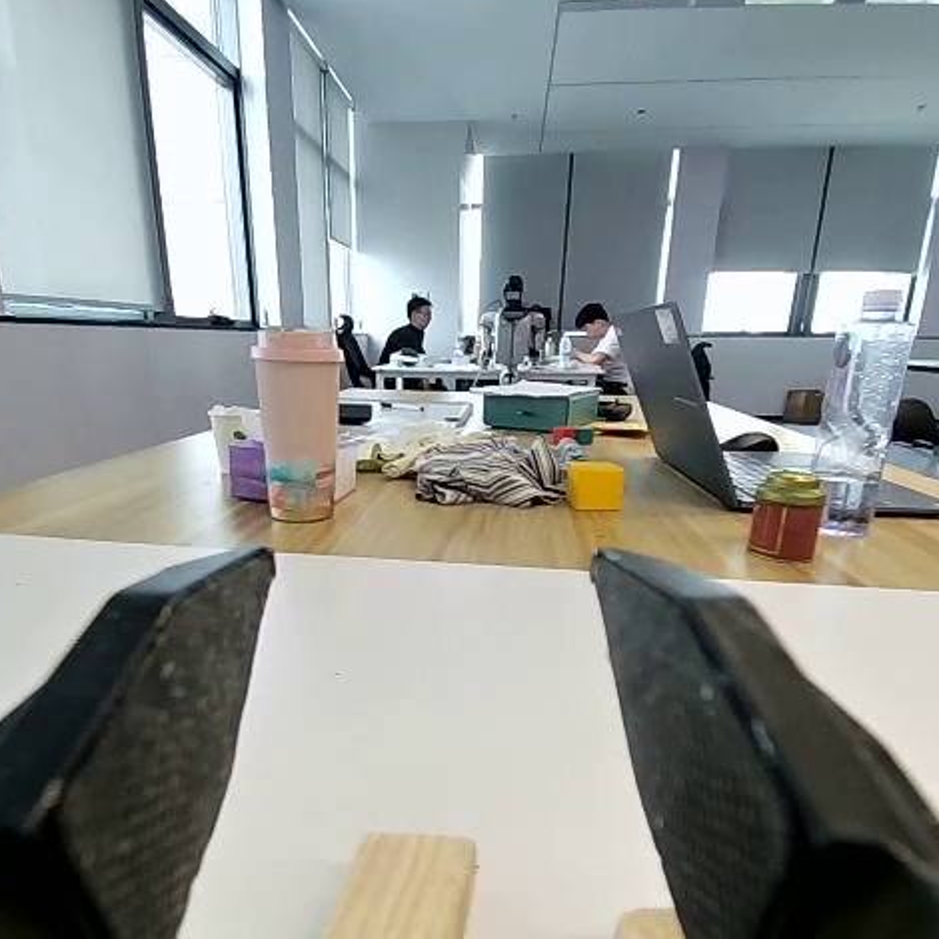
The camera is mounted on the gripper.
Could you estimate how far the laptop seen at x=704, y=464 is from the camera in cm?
65.4cm
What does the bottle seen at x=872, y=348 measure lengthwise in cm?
20.8cm
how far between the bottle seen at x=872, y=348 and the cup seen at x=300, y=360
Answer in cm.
47.7cm
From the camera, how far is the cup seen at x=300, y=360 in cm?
52.7cm
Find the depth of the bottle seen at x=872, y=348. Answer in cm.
49.9cm
